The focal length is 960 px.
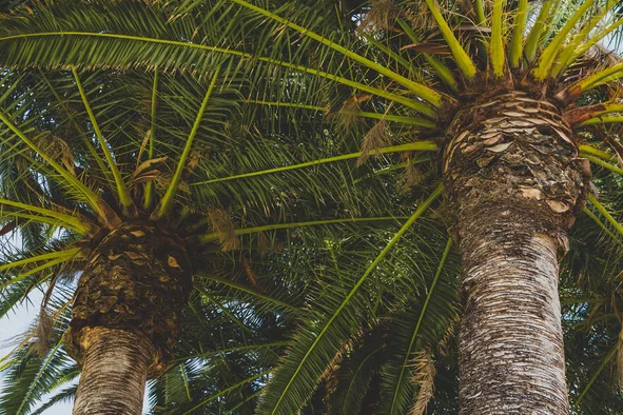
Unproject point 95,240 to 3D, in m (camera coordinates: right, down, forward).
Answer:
(-1.97, 0.30, 8.71)

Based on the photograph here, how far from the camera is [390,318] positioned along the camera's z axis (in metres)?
9.91

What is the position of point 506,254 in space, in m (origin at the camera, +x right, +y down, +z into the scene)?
(1.24, 0.30, 6.10)

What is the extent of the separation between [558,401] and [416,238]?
418 centimetres

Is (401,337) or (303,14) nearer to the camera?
(303,14)

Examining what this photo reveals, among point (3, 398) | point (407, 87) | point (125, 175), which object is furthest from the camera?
point (3, 398)

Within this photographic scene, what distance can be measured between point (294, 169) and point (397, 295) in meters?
1.78

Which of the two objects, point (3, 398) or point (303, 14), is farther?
point (3, 398)

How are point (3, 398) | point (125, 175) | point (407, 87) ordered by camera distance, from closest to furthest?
point (407, 87)
point (125, 175)
point (3, 398)

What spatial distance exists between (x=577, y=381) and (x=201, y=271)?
4.59m

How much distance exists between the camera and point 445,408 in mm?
11537

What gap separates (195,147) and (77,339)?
1995 mm

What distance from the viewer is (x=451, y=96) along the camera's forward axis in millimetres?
7427

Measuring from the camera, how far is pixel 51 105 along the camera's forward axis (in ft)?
29.2

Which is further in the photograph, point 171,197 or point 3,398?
point 3,398

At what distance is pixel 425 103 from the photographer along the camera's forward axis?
7.76 metres

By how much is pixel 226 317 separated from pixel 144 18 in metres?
4.06

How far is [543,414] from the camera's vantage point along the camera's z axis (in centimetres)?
520

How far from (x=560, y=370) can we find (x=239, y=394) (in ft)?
19.3

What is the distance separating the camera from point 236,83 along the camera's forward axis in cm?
880

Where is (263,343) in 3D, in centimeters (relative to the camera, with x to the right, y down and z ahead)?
(-56, 157, 1097)

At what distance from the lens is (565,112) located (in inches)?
288

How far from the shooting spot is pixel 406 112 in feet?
27.1
